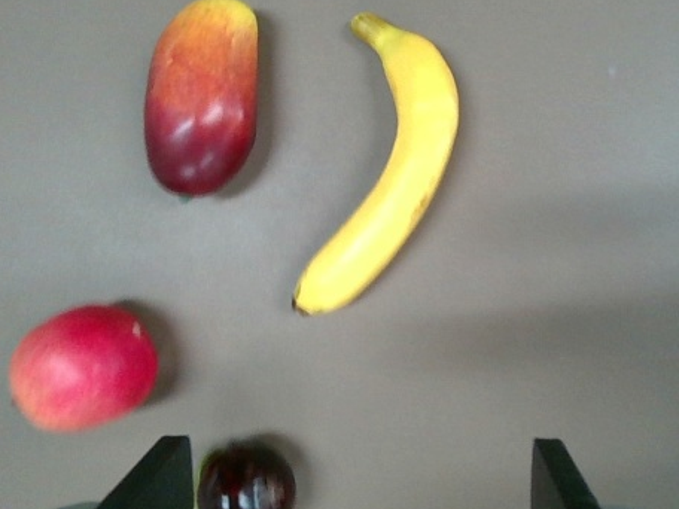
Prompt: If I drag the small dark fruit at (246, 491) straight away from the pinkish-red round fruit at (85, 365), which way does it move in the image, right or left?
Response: right

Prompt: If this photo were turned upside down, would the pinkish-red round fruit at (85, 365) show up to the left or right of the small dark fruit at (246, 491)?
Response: right

